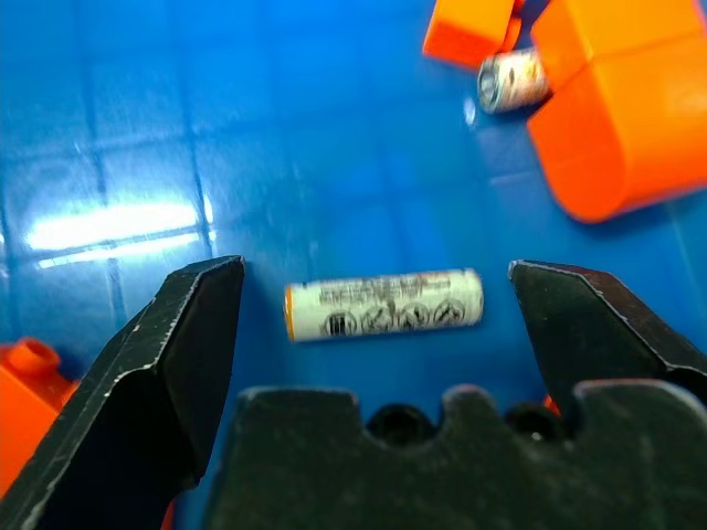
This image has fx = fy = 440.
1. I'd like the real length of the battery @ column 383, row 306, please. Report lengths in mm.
44 mm
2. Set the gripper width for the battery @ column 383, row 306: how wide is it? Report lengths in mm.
13 mm
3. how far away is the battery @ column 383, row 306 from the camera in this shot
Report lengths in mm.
95 mm
